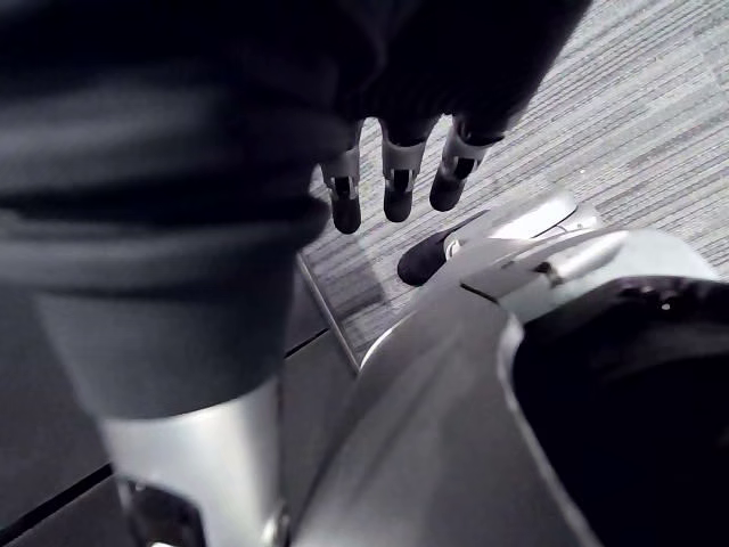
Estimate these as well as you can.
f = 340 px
Question: Need depth of point column 80, row 507 from the camera.
A: 0.069 metres B: 0.304 metres C: 0.145 metres D: 0.033 metres
Answer: C

Question: Need depth of point column 211, row 396 from the camera.
A: 0.270 metres B: 0.063 metres C: 0.131 metres D: 0.560 metres
Answer: B

Question: Need depth of point column 563, row 496 from the camera.
A: 0.065 metres B: 0.119 metres C: 0.036 metres
Answer: A

Question: Need depth of point column 153, row 472 from the camera.
A: 0.062 metres B: 0.098 metres C: 0.039 metres
Answer: A

Question: Need depth of point column 507, row 291 from the camera.
A: 0.230 metres B: 0.113 metres
Answer: B

Question: Need depth of point column 368, row 413 from the camera.
A: 0.186 metres B: 0.100 metres
Answer: B

Question: Can you tell how far point column 173, row 411 is from the camera?
A: 0.028 metres B: 0.061 metres
Answer: B

